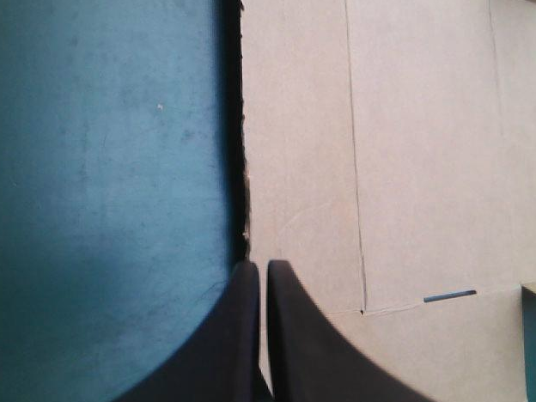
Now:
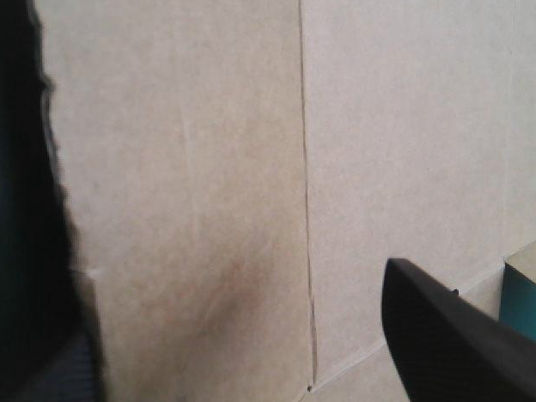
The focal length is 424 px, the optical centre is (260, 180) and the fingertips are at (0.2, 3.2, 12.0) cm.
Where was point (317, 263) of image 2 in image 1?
[365, 235]
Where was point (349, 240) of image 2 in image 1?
[385, 227]
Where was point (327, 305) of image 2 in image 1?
[373, 263]
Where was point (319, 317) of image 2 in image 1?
[367, 268]
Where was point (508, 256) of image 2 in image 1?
[525, 282]
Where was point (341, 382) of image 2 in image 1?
[384, 318]
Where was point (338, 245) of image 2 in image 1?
[378, 228]
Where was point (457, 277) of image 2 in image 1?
[475, 282]
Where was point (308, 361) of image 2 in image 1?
[361, 294]
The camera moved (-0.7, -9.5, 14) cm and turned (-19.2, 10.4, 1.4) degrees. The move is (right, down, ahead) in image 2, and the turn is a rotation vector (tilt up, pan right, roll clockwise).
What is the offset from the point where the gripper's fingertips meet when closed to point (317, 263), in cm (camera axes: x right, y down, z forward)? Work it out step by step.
Match in image 1: (365, 235)
Lens distortion: small
Without the rotation = (365, 235) rotated by (19.2, -10.4, -1.4) degrees = (286, 90)
Disparity in y = 90 − 263 = -173 px
Pixels from centre = 90 − 180 = -90 px
Depth = (focal length × move down − pixels from centre × move ahead) / disparity = (424 × (-9.5) − (-90) × 14) / (-173) = (-4028 − (-1260)) / (-173) = -2768 / (-173) = 16.0 cm
Right of the camera = (x − centre x) × depth / focal length = (317 − 260) × 16.0 / 424 = 2.2 cm
Down from the camera = (y − centre y) × depth / focal length = (263 − 180) × 16.0 / 424 = 3.1 cm
Offset = (right, down, depth) − fingertips = (2.2, 3.1, 16.0) − (0.2, 3.2, 12.0) = (2.0, -0.1, 4.0) cm
Between the fingers? no
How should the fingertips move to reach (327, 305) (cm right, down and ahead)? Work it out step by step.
Match in image 1: (373, 263)
Lens distortion: small
Without the rotation = (373, 263) rotated by (19.2, -10.4, -1.4) degrees = (293, 117)
Disparity in y = 117 − 305 = -188 px
Pixels from centre = 117 − 180 = -63 px
Depth = (focal length × move down − pixels from centre × move ahead) / disparity = (424 × (-9.5) − (-63) × 14) / (-188) = (-4028 − (-882)) / (-188) = -3146 / (-188) = 16.7 cm
Right of the camera = (x − centre x) × depth / focal length = (327 − 260) × 16.7 / 424 = 2.6 cm
Down from the camera = (y − centre y) × depth / focal length = (305 − 180) × 16.7 / 424 = 4.9 cm
Offset = (right, down, depth) − fingertips = (2.6, 4.9, 16.7) − (0.2, 3.2, 12.0) = (2.4, 1.7, 4.7) cm
Between the fingers? no
